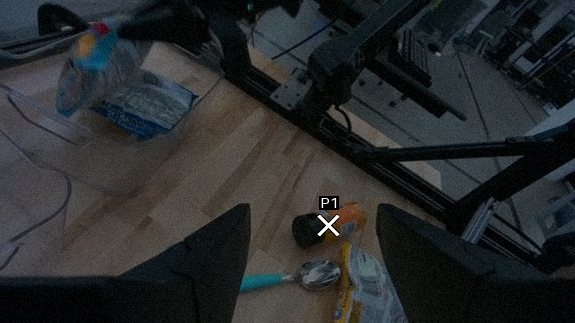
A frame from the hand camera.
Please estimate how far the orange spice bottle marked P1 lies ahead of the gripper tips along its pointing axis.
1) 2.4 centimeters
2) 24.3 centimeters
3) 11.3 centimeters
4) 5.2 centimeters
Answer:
2)
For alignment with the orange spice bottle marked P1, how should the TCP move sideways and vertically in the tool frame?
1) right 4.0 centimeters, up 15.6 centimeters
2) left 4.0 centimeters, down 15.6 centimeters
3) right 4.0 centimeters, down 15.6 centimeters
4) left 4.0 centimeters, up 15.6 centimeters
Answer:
3)
